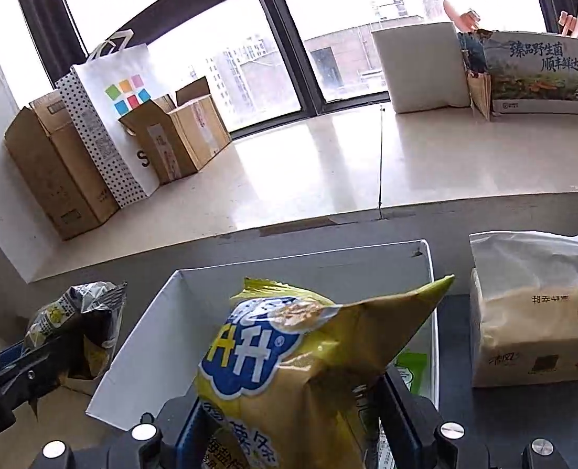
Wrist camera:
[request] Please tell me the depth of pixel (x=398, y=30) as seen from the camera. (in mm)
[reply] Pixel (x=398, y=30) sits about 498 millimeters away.
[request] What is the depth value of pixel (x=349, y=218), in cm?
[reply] It's 33.7 centimeters away.
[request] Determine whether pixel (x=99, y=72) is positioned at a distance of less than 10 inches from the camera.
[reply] nope
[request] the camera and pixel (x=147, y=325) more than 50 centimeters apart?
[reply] nope
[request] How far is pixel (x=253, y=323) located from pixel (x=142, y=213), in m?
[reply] Estimated: 0.632 meters.
